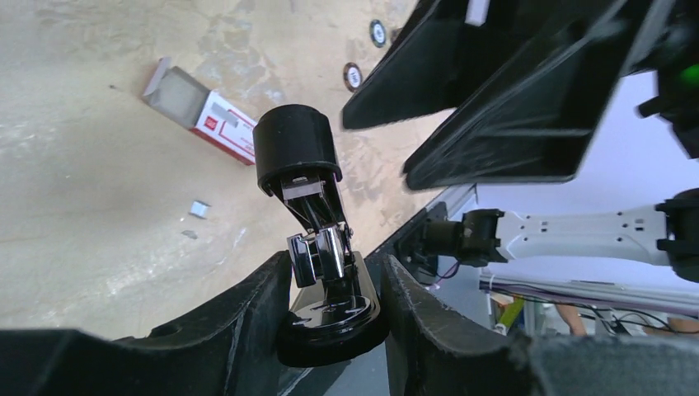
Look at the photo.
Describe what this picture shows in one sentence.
A black and silver stapler is held between dark gripper fingers above a worn, light-brown surface with a small open box on it, while other robot arm parts are visible on the right.
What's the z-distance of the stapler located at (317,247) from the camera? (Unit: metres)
0.123 m
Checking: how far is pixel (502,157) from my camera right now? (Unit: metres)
0.154 m
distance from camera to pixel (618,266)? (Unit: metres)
0.753 m
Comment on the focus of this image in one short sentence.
The middle of the scene is fairly clear, but the dark parts close to the camera at the upper right are blurry.
